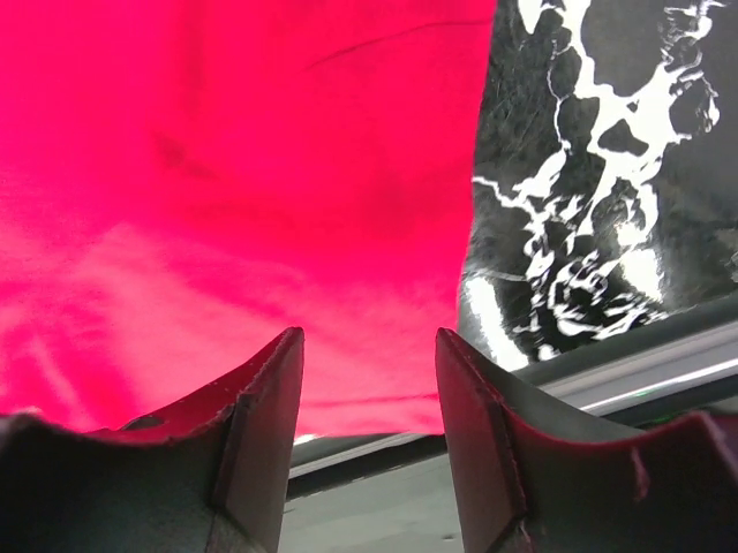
[request] To grab the red cloth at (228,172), do I steer left or right?
[reply] Left
[request] How far ahead of the fingertips, in the direction they point, is the red cloth? Use m.
[reply] 0.036 m
